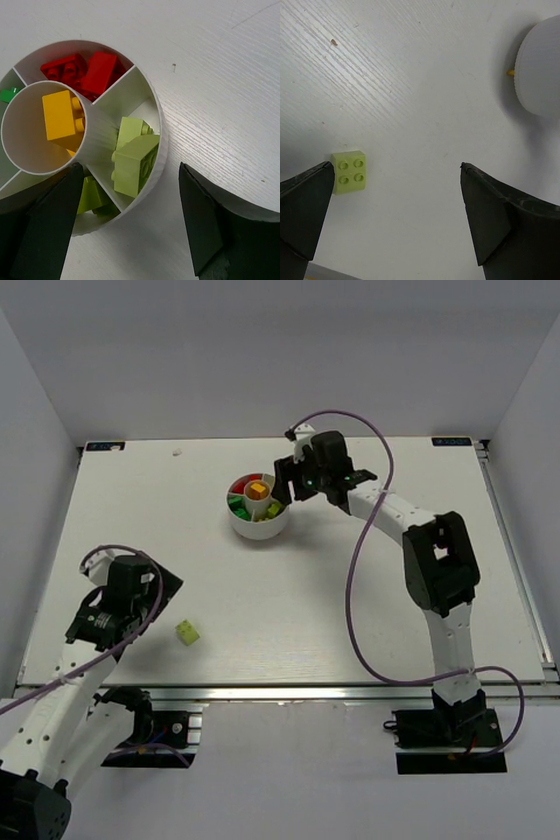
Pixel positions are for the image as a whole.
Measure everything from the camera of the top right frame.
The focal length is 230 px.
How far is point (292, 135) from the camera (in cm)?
22.2
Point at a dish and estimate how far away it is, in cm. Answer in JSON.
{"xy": [552, 70], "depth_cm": 28.2}
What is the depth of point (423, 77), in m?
0.279
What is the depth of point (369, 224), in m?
0.290
